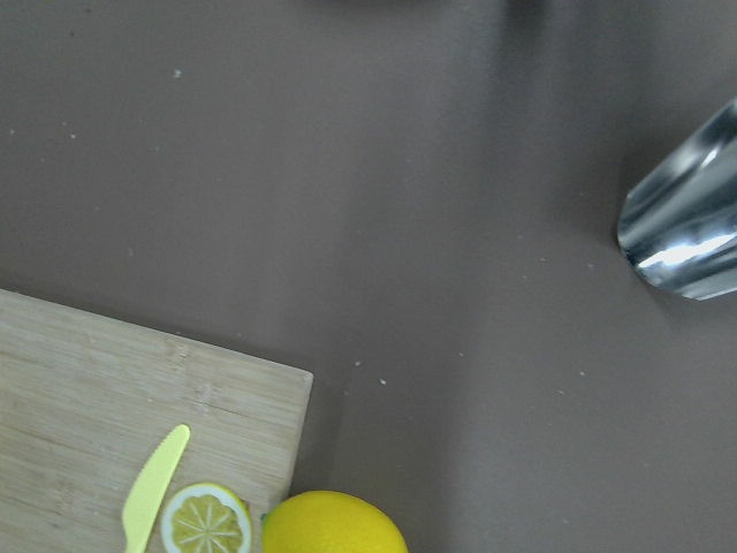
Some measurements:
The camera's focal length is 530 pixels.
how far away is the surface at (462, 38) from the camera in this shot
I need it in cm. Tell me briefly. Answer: From the viewpoint of this photo, the surface at (462, 38) is 33.5 centimeters away.
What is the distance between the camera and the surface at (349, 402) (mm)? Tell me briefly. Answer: In camera coordinates, the surface at (349, 402) has a depth of 341 millimeters.
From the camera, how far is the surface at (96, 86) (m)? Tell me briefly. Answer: Measured from the camera, the surface at (96, 86) is 0.378 meters away.
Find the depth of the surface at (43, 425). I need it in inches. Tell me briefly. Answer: The range from the camera to the surface at (43, 425) is 14.0 inches.
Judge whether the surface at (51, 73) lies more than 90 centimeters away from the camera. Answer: nope
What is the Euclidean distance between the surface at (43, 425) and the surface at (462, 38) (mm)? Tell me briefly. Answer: The straight-line distance between the surface at (43, 425) and the surface at (462, 38) is 373 millimeters.
